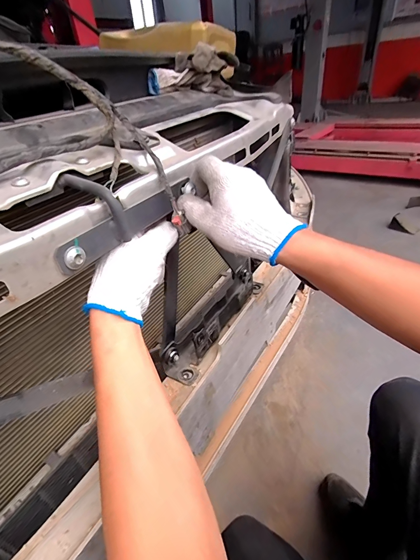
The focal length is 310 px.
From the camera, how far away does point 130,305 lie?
0.287m

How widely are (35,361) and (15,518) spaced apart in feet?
0.613

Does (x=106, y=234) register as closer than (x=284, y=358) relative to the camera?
Yes

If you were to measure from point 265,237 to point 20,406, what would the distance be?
0.248m

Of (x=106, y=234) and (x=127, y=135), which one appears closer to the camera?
(x=106, y=234)

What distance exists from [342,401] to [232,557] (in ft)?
2.056

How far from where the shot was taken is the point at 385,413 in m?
0.521

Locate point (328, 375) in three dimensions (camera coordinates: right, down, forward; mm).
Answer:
(425, 341, 1101)

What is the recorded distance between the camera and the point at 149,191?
30.3cm

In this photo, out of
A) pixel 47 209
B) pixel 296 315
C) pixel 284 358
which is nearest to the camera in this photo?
pixel 47 209

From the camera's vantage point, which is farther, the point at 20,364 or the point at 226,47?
the point at 226,47

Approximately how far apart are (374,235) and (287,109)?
1555 mm

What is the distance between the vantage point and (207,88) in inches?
22.99

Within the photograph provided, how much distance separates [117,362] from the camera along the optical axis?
258 mm

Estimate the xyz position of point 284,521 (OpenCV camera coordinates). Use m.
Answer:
(0.187, 0.608, 0.772)

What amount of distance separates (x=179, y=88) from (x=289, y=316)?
527 millimetres

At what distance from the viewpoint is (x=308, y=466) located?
34.11 inches

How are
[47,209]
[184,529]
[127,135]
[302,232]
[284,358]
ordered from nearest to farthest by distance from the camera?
[184,529], [47,209], [302,232], [127,135], [284,358]

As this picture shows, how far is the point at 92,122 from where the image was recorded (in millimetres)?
379

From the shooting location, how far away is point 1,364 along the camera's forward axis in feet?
1.106

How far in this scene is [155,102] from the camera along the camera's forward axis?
1.559 ft

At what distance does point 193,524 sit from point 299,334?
1111 mm

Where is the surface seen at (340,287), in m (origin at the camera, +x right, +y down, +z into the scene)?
(0.128, 0.007, 0.301)
